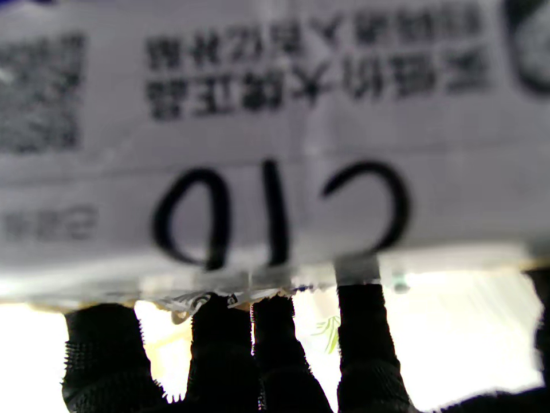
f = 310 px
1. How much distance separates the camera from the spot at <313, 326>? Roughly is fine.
I'd say 19 in.
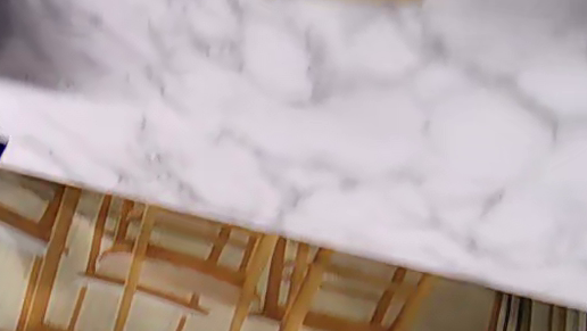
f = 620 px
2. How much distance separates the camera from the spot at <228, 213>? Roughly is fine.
I'd say 17 in.
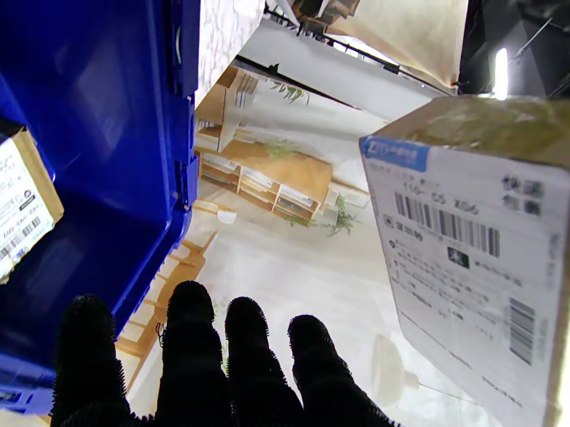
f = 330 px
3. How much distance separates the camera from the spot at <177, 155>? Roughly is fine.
I'd say 10 in.
